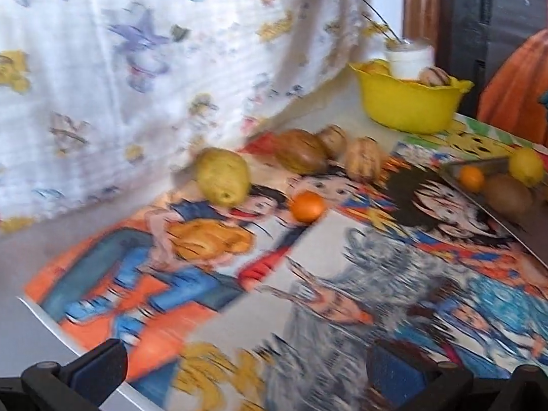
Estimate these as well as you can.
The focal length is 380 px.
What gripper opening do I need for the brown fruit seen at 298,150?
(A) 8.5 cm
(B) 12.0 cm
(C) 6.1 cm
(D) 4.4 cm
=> (C)
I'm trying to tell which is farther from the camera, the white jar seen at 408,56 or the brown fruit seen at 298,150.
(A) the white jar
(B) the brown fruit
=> (A)
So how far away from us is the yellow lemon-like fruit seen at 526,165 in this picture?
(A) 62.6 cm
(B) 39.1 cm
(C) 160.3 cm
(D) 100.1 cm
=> (B)
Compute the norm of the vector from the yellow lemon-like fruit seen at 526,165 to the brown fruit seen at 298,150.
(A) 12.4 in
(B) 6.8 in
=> (A)
